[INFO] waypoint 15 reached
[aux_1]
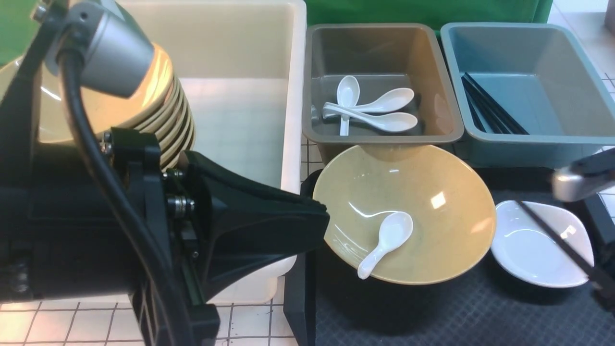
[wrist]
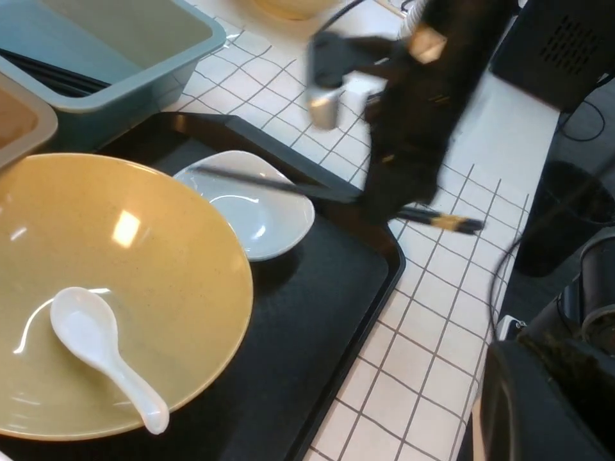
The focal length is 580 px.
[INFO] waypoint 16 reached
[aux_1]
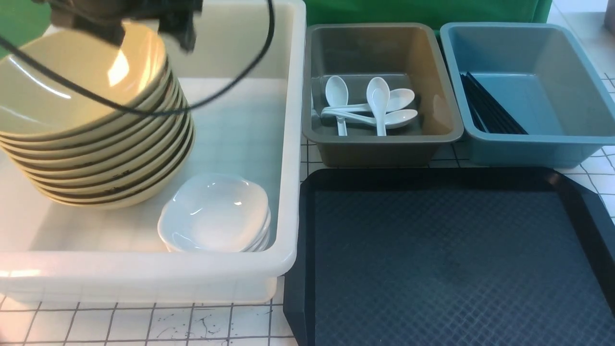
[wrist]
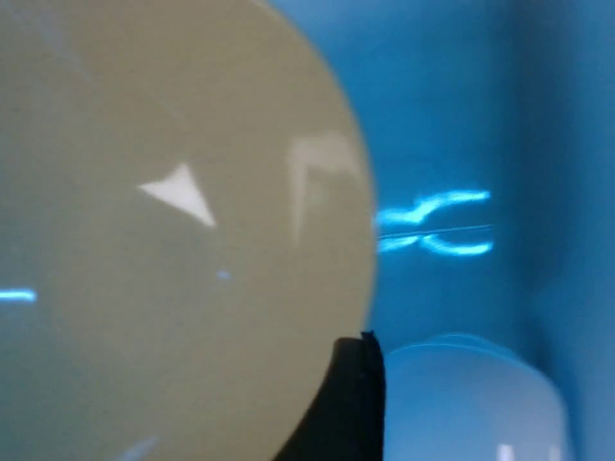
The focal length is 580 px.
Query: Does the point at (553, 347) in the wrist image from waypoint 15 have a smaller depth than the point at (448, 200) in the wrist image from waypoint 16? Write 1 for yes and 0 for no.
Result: 1
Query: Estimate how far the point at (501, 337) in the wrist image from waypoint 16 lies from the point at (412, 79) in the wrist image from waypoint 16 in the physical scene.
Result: 18.6 cm.
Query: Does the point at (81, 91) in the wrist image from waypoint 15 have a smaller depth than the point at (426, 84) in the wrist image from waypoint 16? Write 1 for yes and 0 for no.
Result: 0
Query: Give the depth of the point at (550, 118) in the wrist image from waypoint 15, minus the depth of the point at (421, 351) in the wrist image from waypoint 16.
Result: 62.0 cm.
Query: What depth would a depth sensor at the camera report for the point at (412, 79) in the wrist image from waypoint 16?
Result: 40.2 cm.
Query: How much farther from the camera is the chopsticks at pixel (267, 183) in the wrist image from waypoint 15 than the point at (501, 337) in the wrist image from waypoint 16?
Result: 18.9 cm.
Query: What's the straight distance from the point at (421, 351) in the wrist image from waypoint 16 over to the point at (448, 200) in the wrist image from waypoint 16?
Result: 11.8 cm.
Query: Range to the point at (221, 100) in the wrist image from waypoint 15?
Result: 70.7 cm.
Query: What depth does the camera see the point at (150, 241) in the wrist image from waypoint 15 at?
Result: 46.8 cm.
